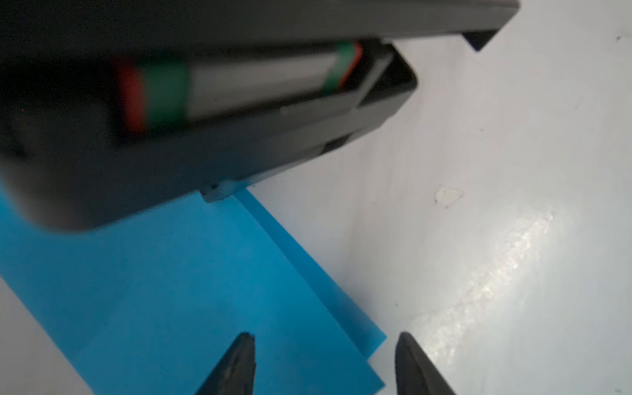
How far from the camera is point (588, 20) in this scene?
4.41 inches

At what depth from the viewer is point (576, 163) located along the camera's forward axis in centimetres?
11.1

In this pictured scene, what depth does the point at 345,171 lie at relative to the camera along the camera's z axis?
12.0cm

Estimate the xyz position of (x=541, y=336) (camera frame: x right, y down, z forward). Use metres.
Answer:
(0.085, 0.048, 0.111)

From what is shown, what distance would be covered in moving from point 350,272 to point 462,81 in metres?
0.085

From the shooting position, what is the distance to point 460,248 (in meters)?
0.115

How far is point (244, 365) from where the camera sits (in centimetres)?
8.8

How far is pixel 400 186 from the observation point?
11.8 cm

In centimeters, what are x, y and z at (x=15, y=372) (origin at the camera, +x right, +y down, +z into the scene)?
(-12.6, 6.8, 13.2)

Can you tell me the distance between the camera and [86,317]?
0.418 ft

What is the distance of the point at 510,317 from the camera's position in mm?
112

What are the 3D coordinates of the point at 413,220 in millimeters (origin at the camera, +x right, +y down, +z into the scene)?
(39, 8, 117)

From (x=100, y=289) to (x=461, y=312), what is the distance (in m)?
0.146

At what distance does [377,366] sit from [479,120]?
99mm

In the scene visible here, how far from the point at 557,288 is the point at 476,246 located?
32 mm

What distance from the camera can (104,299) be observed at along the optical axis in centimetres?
12.7

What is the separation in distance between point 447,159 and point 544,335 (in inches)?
2.79
